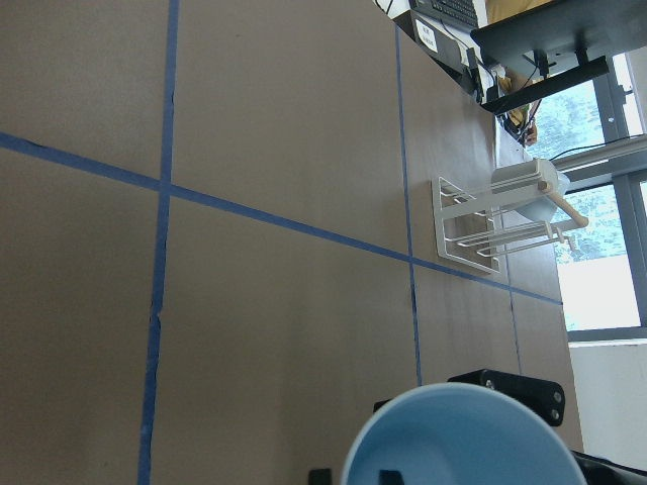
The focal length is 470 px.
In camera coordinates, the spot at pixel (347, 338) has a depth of 53.1 cm.
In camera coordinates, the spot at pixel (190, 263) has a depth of 39.0 cm.
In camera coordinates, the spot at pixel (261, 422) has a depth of 41.7 cm.
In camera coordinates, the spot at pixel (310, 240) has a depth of 51.4 cm.
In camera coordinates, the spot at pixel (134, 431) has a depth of 33.0 cm.
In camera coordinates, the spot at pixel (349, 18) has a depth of 66.3 cm.
